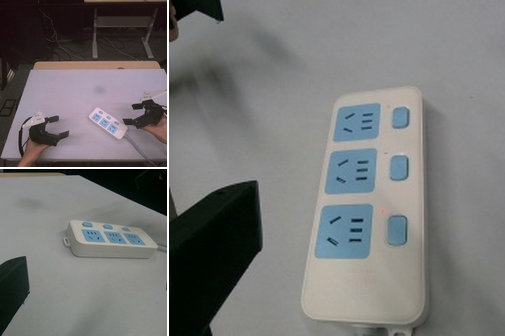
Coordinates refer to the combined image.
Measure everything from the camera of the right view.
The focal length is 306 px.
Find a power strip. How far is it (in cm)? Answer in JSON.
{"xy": [369, 204], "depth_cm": 19.2}
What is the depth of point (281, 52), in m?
0.355
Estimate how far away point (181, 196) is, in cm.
27.3
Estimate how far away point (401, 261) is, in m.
0.169
